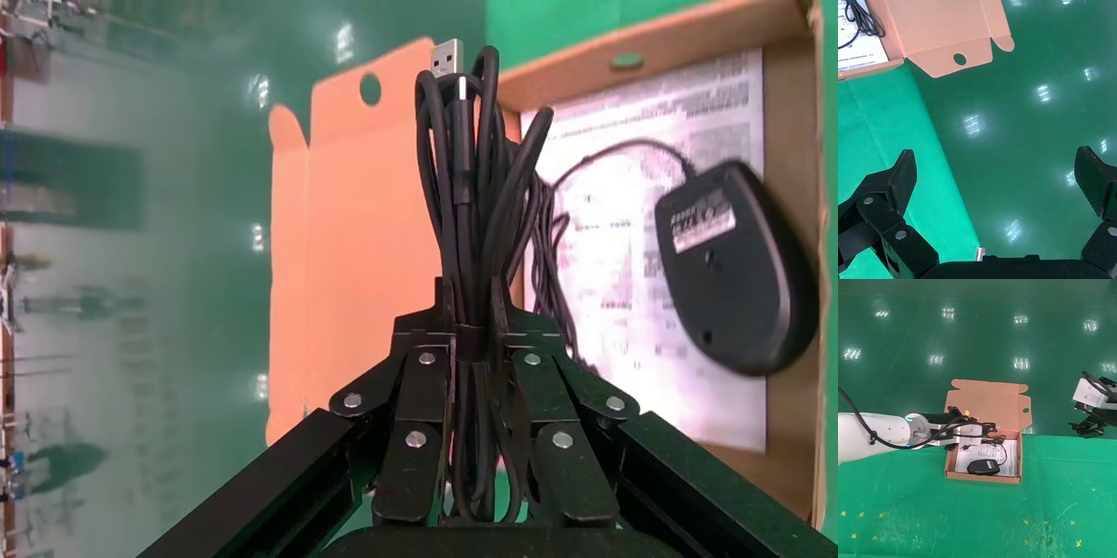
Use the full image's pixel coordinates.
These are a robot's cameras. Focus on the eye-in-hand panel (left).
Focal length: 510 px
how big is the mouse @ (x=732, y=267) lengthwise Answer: 10.5 centimetres
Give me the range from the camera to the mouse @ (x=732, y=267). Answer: 24.7 centimetres
